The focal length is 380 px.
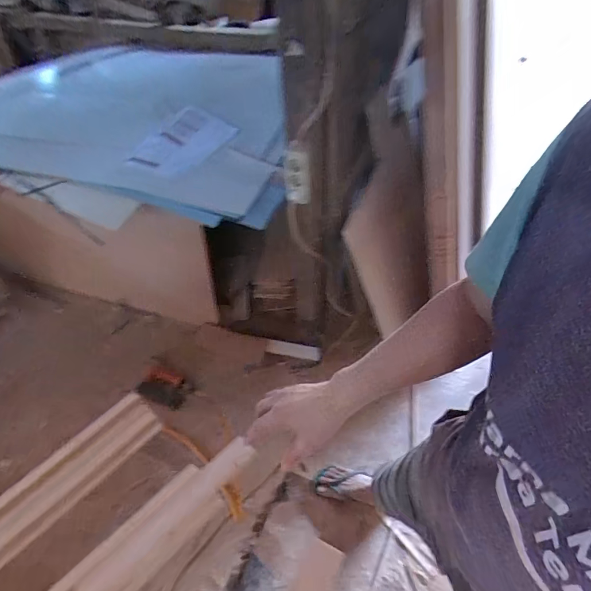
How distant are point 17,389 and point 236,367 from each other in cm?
112.4

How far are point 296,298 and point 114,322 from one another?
1.015 meters

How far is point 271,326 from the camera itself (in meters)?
1.716

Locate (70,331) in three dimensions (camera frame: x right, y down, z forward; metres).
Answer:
(-1.184, 0.189, 2.021)

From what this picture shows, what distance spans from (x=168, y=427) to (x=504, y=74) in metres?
1.711

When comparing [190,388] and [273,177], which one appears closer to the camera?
[273,177]

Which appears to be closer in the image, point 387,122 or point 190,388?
point 387,122

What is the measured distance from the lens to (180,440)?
1485 millimetres

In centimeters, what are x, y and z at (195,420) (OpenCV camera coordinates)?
(-40.0, 50.2, 154.5)

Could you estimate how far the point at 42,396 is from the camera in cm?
192.0

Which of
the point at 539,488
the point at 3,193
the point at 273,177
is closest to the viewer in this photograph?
the point at 539,488

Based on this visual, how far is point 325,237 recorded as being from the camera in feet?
4.300

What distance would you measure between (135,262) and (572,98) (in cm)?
191.2

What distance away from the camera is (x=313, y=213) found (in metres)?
1.252

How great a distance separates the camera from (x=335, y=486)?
1.290m

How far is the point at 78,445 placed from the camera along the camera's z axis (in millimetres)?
642

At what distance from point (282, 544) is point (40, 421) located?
4.635 feet

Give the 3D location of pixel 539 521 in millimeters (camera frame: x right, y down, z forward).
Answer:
(173, 160, 272)

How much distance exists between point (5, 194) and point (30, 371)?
0.869 metres

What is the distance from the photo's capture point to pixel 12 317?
195.0 cm

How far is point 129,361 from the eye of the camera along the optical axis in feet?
6.937

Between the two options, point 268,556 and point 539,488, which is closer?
point 539,488

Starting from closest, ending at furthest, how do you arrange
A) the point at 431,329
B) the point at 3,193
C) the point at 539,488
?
the point at 539,488 < the point at 431,329 < the point at 3,193
